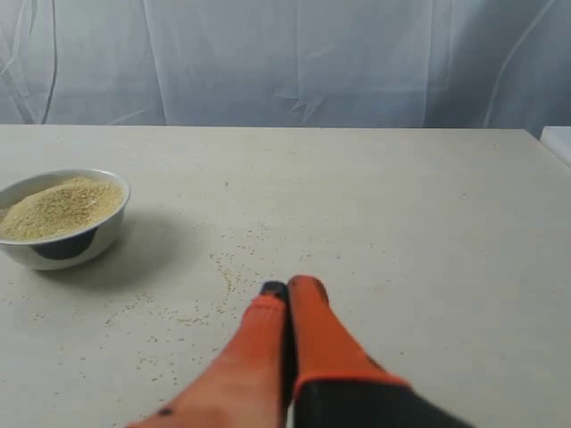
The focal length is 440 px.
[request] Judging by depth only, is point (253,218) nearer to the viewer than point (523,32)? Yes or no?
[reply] yes
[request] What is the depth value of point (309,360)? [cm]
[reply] about 8cm
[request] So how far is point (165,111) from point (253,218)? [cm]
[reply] about 42cm
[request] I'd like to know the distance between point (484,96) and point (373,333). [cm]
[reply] about 58cm
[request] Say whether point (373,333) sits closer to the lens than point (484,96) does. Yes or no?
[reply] yes
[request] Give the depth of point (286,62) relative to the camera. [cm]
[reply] about 75cm
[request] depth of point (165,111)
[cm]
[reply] about 81cm
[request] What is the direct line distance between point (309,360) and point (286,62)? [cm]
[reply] about 72cm
